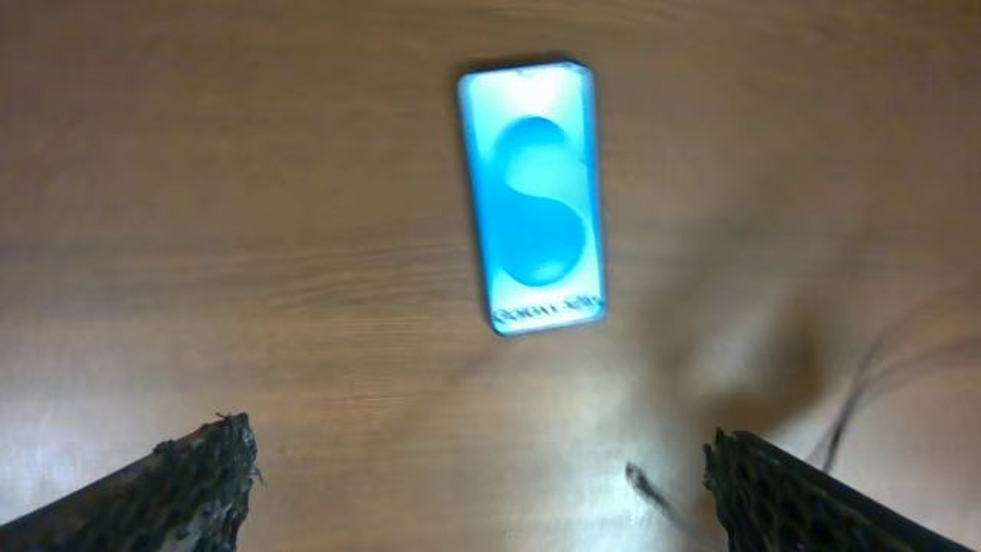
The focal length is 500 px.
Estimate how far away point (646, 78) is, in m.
0.305
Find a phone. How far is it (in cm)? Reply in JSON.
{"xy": [529, 101], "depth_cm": 28.7}
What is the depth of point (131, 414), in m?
0.294
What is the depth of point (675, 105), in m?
0.312
